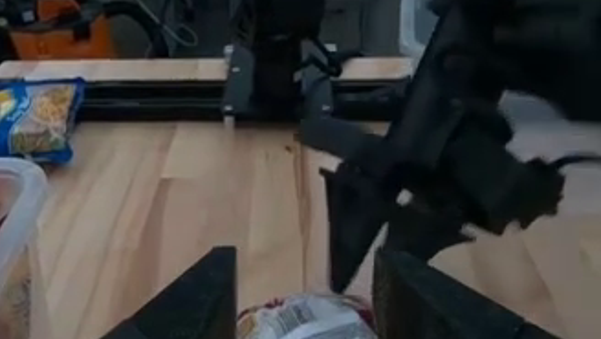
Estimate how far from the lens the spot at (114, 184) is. Roughly 57.2 centimeters.
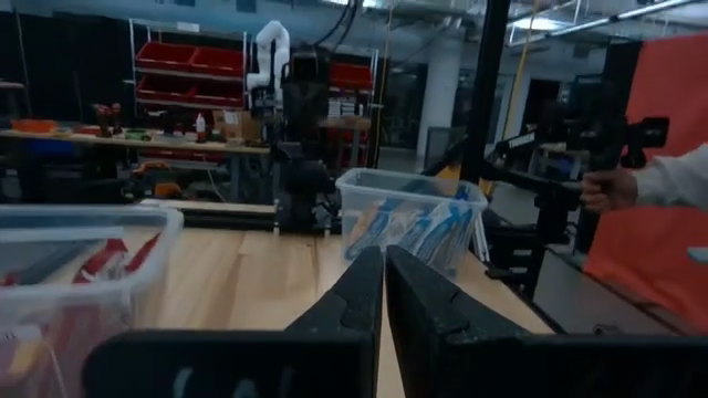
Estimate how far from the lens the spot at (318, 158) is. Roughly 74.6 centimeters.
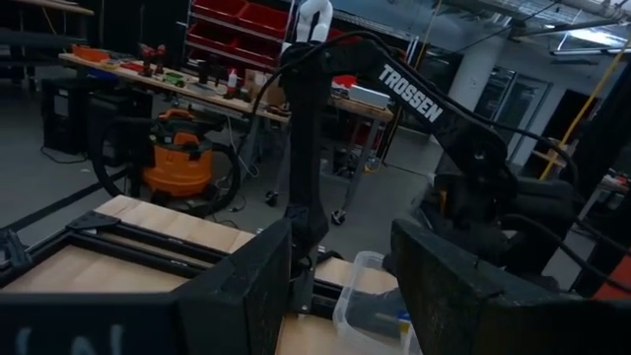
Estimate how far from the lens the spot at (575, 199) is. Roughly 41.7 centimeters.
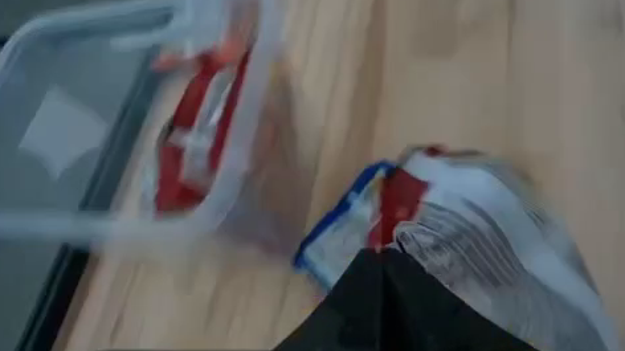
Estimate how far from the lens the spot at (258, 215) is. Roughly 28.9 centimeters.
